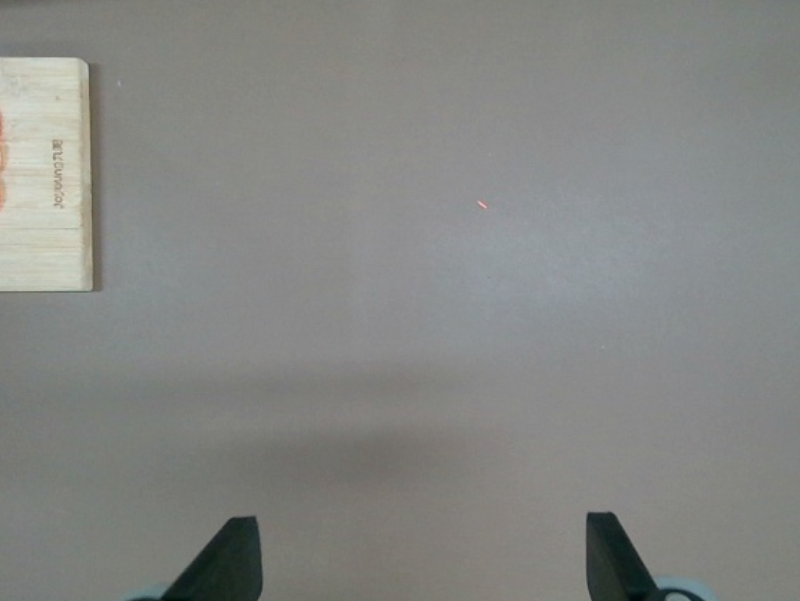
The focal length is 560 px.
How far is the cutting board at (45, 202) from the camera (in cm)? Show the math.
True size ≈ 23.6 cm
Endpoints: (45, 59), (45, 290)
Size in the image = 290 - 59 = 231 px
Depth = focal length * true size / size in the image = 560 * 23.6 / 231 = 57.2 cm
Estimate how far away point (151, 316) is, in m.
0.584
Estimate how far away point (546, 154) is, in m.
0.574
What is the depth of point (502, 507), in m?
0.586
